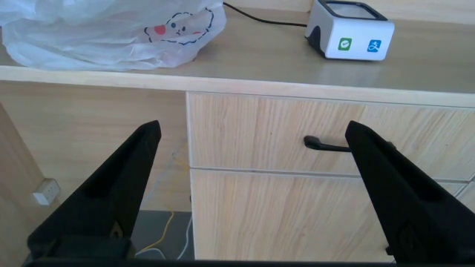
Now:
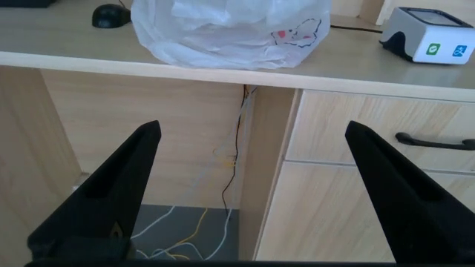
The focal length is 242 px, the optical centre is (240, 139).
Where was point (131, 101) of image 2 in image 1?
[83, 104]
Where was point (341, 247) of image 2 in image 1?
[281, 255]
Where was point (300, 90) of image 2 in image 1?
[185, 92]
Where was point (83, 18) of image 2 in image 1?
out of view
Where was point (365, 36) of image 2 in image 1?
[297, 32]
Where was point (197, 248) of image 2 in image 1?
[163, 253]
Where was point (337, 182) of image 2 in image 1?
[256, 188]
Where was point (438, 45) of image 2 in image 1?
[349, 40]
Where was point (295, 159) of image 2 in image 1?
[201, 167]
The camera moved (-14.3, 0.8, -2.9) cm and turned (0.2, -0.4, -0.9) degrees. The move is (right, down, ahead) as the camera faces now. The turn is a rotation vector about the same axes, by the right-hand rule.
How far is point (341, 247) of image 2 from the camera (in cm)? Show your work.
Match in image 1: (281, 255)
Lens distortion: small
Without the rotation = (281, 255) rotated by (-0.2, 0.4, 0.9) degrees = (281, 257)
Parallax in x = 281 - 341 = -60 px
Pixels from centre = 281 - 240 = 41 px
Depth = (focal length · move right - pixels from centre · move ahead) / parallax = (242 · (-14.3) - 41 · (-2.9)) / (-60) = (-3460.6 - (-118.9)) / (-60) = -3341.7 / (-60) = 55.7 cm
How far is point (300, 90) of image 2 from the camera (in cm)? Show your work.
Match in image 1: (185, 92)
Lens distortion: small
Without the rotation = (185, 92) rotated by (-0.2, 0.4, 0.9) degrees = (188, 92)
Parallax in x = 188 - 300 = -112 px
Pixels from centre = 188 - 240 = -52 px
Depth = (focal length · move right - pixels from centre · move ahead) / parallax = (242 · (-14.3) - (-52) · (-2.9)) / (-112) = (-3460.6 - 150.8) / (-112) = -3611.4 / (-112) = 32.2 cm
